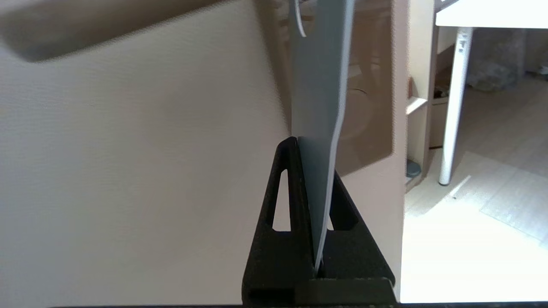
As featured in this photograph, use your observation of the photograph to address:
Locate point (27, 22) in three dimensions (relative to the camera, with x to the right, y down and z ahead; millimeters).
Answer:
(-104, -59, 117)

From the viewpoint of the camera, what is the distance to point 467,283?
2.933ft

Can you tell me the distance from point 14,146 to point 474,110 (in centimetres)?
184.1

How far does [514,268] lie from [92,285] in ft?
3.801

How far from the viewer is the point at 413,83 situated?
1.011 meters

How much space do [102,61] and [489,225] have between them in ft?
4.163

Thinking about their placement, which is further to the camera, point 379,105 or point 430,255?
point 430,255

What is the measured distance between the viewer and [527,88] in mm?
1496

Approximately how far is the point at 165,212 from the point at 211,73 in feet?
0.339

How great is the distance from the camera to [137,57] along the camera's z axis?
14.0 centimetres

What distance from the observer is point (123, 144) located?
163mm

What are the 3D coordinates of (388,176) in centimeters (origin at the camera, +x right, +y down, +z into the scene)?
(10.7, 1.5, 26.3)

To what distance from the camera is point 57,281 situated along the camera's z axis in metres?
0.198

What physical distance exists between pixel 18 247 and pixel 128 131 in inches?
4.18

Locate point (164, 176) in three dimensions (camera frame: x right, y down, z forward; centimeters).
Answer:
(-7.1, 1.1, 18.2)

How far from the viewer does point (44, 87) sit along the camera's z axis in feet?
0.443

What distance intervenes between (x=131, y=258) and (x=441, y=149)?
1509 millimetres

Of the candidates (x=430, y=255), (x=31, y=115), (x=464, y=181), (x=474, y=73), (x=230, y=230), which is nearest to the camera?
(x=31, y=115)

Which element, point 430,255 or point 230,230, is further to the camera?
point 430,255

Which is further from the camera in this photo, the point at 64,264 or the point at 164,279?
the point at 164,279

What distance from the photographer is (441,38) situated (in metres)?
0.859

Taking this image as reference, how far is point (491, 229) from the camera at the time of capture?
1001 mm

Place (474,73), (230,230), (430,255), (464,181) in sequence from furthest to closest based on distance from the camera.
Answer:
1. (474,73)
2. (464,181)
3. (430,255)
4. (230,230)
